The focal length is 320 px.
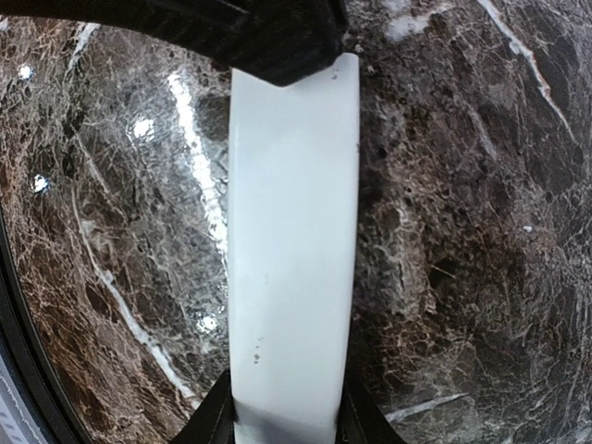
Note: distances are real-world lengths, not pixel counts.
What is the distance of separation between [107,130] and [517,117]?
141 millimetres

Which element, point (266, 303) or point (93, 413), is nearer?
point (266, 303)

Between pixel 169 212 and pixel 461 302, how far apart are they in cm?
9.8

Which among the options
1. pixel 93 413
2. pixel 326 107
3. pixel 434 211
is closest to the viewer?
pixel 326 107

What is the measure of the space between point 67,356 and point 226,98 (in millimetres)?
136

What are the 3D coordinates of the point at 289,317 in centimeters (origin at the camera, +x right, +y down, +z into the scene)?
(0.1, 2.2, 7.0)

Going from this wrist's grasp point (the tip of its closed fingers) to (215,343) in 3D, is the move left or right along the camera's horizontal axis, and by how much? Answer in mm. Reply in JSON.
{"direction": "left", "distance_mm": 25}

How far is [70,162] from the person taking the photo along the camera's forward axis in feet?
0.345

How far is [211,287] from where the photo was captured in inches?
3.92

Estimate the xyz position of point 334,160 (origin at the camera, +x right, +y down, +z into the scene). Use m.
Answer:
(0.010, -0.013, 0.065)

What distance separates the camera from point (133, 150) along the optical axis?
0.327 ft

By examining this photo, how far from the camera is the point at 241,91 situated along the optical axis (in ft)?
0.216

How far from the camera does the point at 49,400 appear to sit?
125mm

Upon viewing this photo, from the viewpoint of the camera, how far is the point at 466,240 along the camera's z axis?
0.279 ft

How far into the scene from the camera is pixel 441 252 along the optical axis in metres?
0.087

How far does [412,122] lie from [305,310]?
0.060m

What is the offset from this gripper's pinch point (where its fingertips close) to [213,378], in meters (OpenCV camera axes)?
(-0.027, 0.004, 0.010)

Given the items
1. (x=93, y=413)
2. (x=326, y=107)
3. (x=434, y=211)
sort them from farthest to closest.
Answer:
(x=93, y=413)
(x=434, y=211)
(x=326, y=107)

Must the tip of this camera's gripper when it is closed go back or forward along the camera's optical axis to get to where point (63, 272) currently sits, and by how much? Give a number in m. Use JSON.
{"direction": "forward", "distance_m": 0.017}

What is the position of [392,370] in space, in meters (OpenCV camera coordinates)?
(0.035, 0.048, 0.092)

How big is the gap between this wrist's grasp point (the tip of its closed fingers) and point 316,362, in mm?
30

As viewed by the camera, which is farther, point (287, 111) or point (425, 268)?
point (425, 268)

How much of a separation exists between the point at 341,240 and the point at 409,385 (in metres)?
0.064

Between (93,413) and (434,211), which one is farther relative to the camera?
(93,413)

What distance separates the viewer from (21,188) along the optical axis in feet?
0.368

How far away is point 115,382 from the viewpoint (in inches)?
4.43

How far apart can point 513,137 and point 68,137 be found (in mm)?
161
